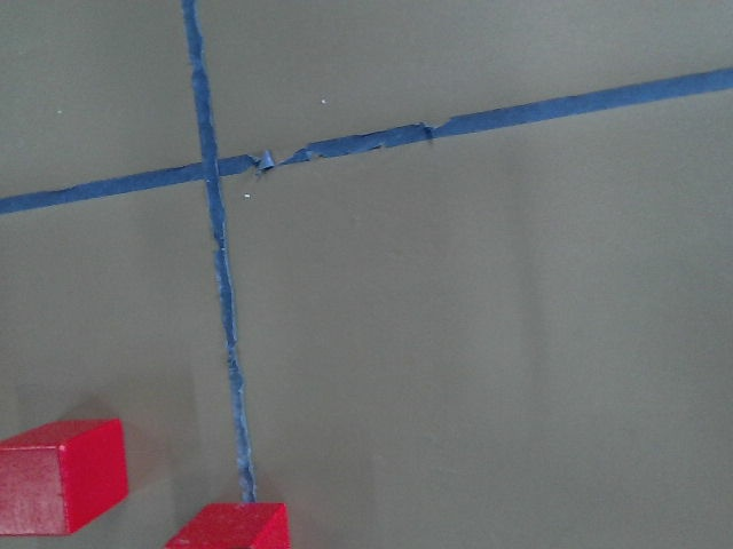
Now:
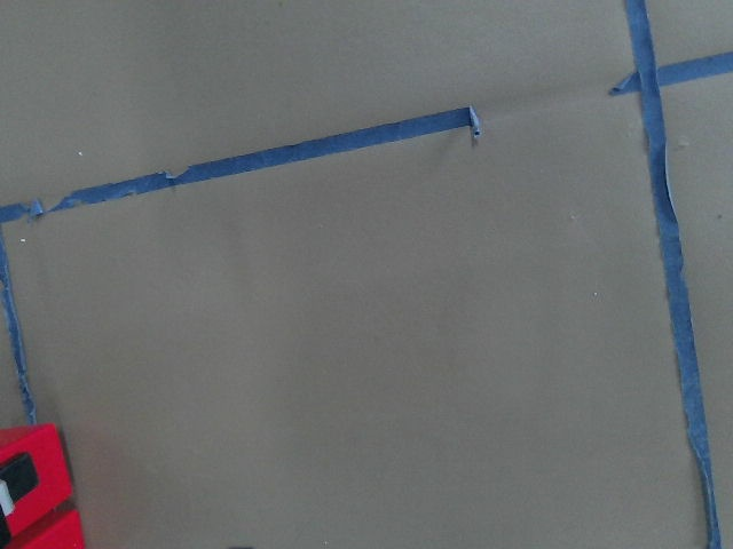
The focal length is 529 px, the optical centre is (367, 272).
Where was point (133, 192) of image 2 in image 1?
[382, 145]
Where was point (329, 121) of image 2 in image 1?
[624, 70]
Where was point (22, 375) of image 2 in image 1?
[232, 347]
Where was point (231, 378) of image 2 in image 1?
[487, 357]
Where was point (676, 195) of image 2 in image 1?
out of view
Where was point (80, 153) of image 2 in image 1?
[323, 101]
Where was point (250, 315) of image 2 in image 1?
[515, 285]
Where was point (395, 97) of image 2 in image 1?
[706, 45]
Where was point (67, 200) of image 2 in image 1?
[302, 153]
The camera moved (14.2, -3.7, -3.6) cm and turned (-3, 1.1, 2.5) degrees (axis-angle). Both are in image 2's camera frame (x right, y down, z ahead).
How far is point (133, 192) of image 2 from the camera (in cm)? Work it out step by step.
Match in image 1: (382, 145)
Lens distortion: small
Corrected for the turn = (382, 145) rotated by (3, -1.1, -2.5) degrees = (366, 115)
Disparity in x = 366 - 133 = 233 px
Pixels from centre = 366 - 367 = -1 px
Depth = (focal length * move right - pixels from centre * move ahead) / disparity = (529 * 14.2 - (-1) * (-3.6)) / 233 = (7511.8 - 3.6) / 233 = 7508.2 / 233 = 32.2 cm
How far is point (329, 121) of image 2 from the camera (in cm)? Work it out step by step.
Match in image 1: (624, 70)
Lens distortion: small
Corrected for the turn = (624, 70) rotated by (3, -1.1, -2.5) degrees = (607, 29)
Disparity in x = 607 - 329 = 278 px
Pixels from centre = 607 - 367 = 240 px
Depth = (focal length * move right - pixels from centre * move ahead) / disparity = (529 * 14.2 - 240 * (-3.6)) / 278 = (7511.8 - (-864)) / 278 = 8375.8 / 278 = 30.1 cm
